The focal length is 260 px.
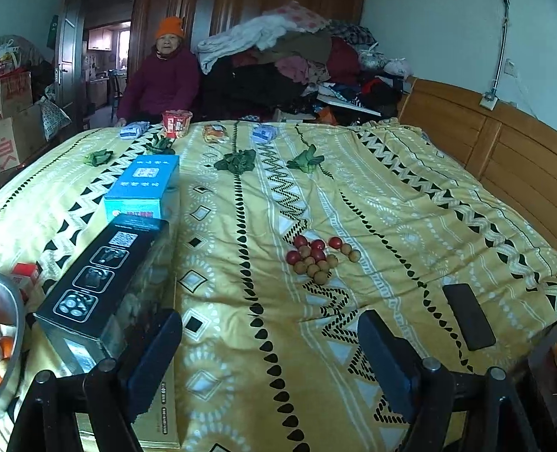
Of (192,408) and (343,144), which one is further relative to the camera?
(343,144)

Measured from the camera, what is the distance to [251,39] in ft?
4.281

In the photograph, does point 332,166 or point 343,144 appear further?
point 343,144

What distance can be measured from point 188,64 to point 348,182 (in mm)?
1238

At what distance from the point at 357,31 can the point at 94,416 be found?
2.259m

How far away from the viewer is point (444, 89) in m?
1.060

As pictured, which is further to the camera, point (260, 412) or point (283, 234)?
point (283, 234)

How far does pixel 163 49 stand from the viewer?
1.173m

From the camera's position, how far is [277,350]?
30.4 cm

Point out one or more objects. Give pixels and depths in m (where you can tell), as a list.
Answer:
- red cup [177, 123]: 0.938 m
- yellow patterned bedspread [418, 215]: 0.661 m
- blue box [143, 187]: 0.309 m
- flat booklet [161, 420]: 0.171 m
- person [163, 79]: 1.278 m
- steel bowl [2, 295]

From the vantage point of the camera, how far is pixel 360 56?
137.7 cm

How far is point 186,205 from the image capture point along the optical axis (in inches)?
21.88

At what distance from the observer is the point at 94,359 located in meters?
0.149

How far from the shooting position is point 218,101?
1.444 m

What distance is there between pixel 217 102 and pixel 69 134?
1.540 m

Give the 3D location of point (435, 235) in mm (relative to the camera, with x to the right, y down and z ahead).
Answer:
(414, 19, 589)

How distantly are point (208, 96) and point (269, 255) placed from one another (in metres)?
1.354

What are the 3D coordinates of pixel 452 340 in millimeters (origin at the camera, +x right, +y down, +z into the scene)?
(295, 184, 326)
